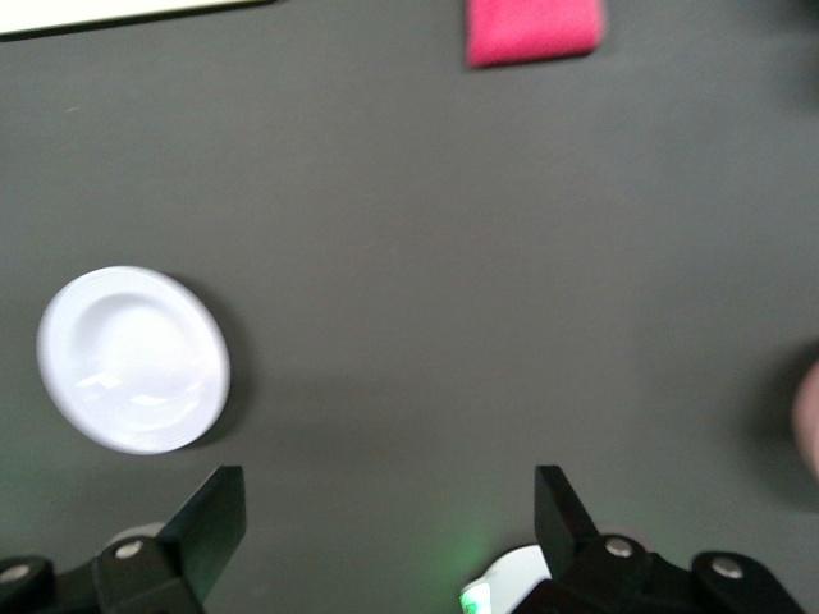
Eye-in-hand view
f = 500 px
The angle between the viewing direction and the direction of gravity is 13 deg.
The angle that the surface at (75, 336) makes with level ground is 25 deg.
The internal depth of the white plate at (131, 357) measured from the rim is 2.3 centimetres.
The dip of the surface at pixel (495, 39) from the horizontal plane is 5 deg.
